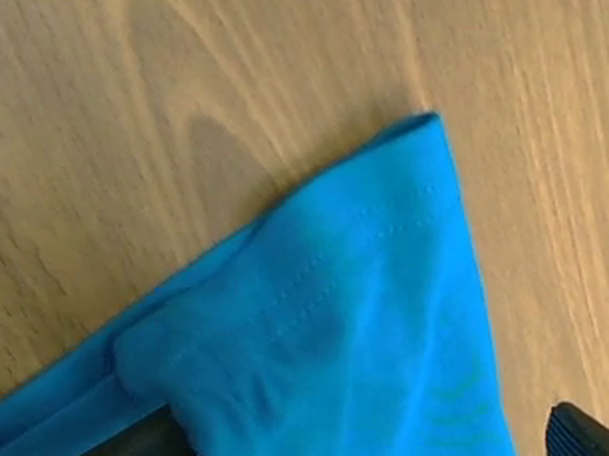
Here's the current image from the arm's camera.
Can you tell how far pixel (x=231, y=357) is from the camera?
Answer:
About 16.8 centimetres.
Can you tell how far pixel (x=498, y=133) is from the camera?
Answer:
About 21.1 centimetres.
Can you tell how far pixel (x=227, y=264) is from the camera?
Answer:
About 16.6 centimetres.
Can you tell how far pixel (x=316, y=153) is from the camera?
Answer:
About 17.7 centimetres.
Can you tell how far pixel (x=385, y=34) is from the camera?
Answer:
About 18.3 centimetres.
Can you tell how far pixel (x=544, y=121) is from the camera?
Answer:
About 22.2 centimetres.
